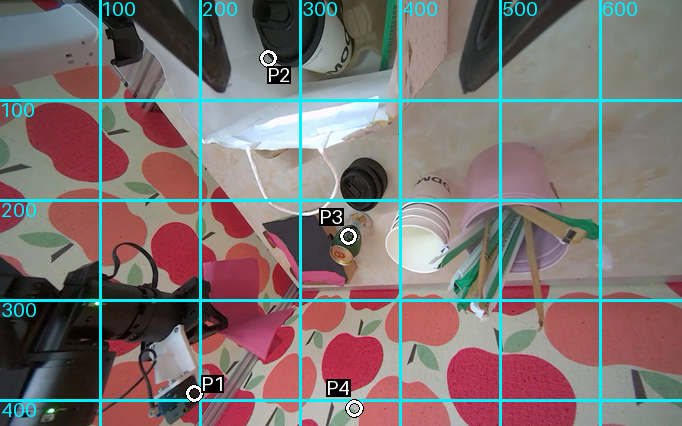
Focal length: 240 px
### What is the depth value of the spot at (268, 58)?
0.323 metres

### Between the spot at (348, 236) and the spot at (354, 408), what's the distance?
0.353 metres

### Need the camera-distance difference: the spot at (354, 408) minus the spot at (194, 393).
0.235 metres

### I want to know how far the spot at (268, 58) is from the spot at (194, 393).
0.408 metres

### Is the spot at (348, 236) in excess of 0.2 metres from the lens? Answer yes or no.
Yes

